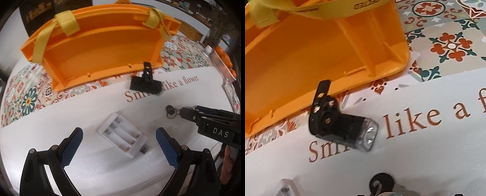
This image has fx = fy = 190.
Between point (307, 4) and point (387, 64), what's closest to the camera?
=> point (307, 4)
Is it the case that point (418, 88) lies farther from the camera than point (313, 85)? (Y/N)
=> N
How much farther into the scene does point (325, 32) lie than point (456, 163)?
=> 30mm
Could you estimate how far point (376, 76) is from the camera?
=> 196mm
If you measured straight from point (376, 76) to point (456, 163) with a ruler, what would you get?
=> 114mm
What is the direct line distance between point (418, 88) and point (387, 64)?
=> 41mm
